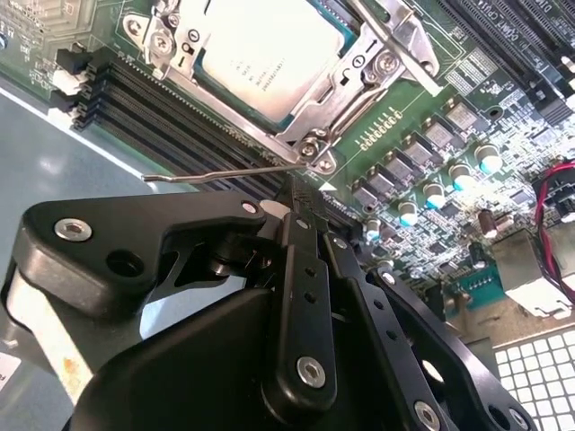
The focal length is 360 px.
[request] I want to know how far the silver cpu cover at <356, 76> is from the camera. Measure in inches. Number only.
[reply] 4.9
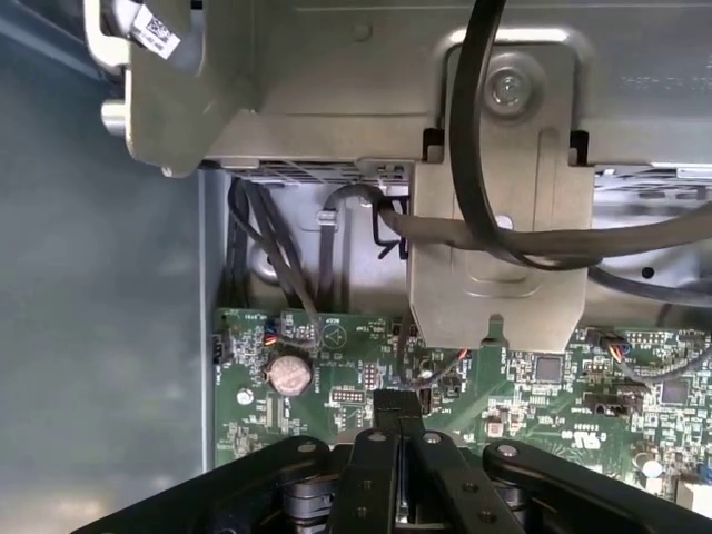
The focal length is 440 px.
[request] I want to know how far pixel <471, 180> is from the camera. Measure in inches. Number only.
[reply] 3.4
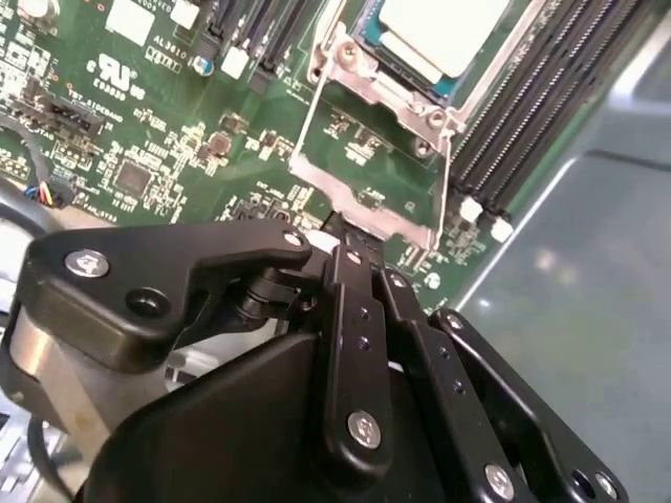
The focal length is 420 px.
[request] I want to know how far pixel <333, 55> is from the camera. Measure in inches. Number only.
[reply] 6.3
